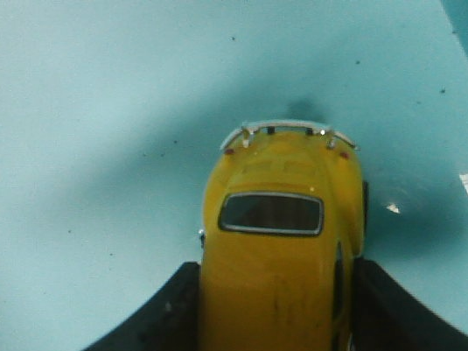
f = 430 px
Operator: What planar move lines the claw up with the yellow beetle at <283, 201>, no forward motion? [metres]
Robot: Right: 0.002 m; up: 0.032 m.
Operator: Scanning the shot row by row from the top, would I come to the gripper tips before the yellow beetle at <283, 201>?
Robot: No.
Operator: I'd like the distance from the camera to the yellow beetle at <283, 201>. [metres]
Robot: 0.107 m.
